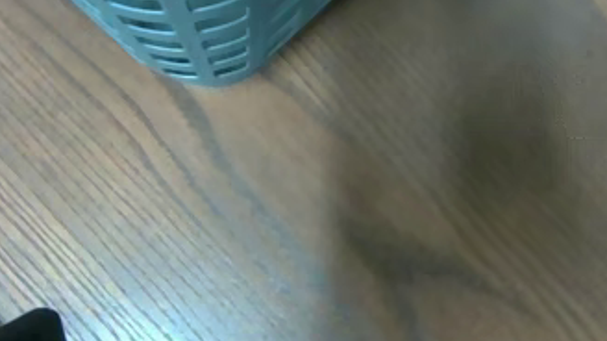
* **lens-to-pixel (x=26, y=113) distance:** 0.35 meters
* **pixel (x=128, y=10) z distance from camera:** 0.23 meters
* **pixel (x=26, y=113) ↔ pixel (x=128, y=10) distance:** 0.15 meters
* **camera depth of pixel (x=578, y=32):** 0.37 meters
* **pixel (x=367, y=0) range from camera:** 0.37 meters
